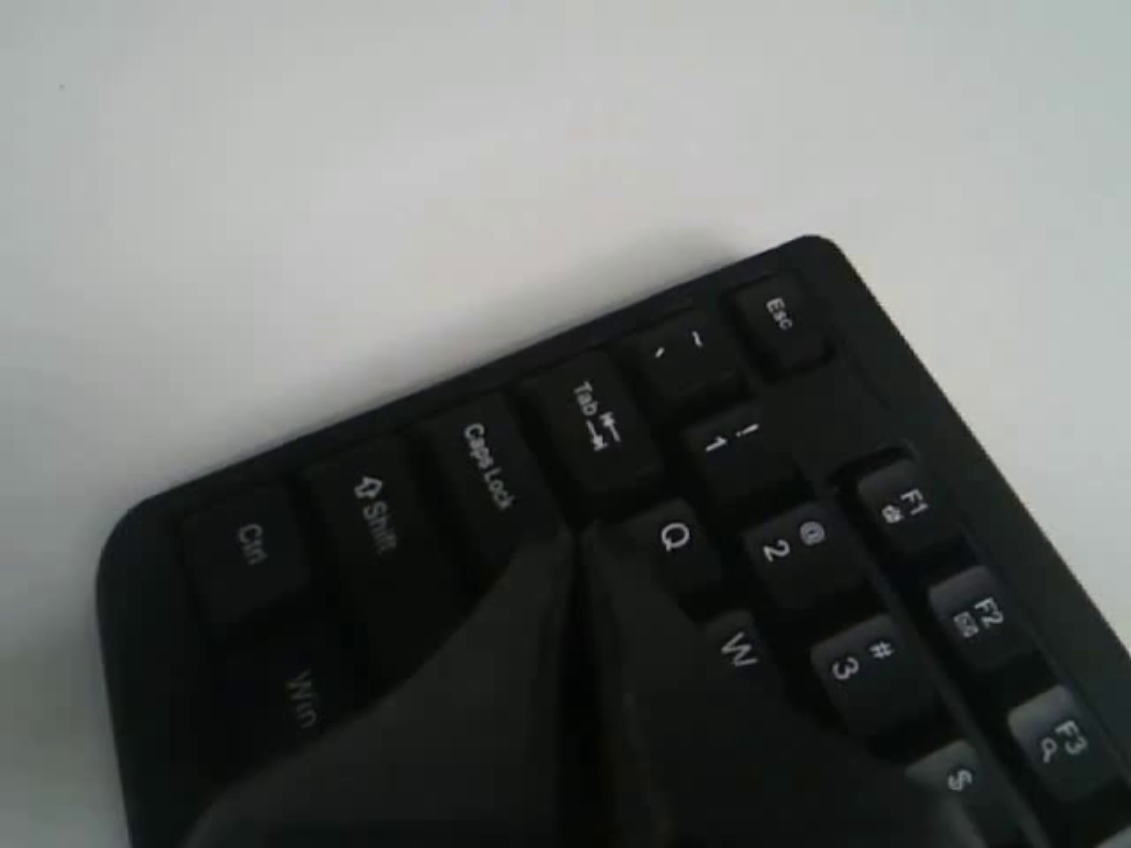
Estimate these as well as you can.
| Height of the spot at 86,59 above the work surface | 0 millimeters. |
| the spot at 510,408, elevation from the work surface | 15 millimeters. |
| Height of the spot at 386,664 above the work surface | 17 millimeters. |
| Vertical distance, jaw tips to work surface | 25 millimeters. |
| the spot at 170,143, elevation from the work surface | 0 millimeters. |
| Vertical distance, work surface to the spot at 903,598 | 16 millimeters. |
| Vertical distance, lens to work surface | 148 millimeters. |
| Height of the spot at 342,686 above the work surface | 16 millimeters. |
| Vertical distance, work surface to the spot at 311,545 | 15 millimeters. |
